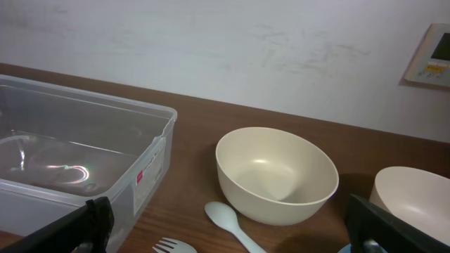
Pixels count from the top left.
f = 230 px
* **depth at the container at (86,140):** 38.1 cm
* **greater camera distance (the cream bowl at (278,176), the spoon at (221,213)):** the cream bowl
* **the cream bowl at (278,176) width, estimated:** 15.9 cm
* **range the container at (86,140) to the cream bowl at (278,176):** 32.7 cm
